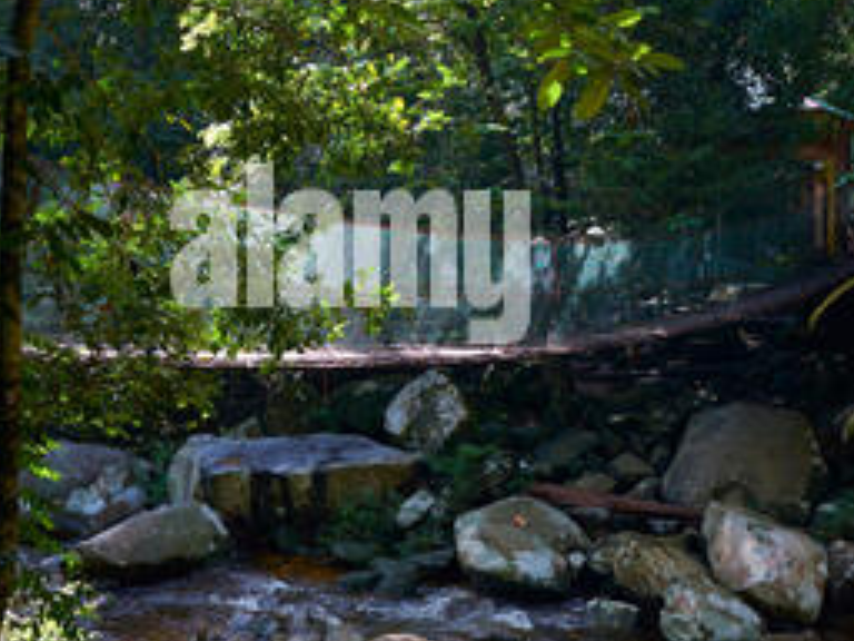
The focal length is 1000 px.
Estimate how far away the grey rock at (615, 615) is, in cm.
471.3
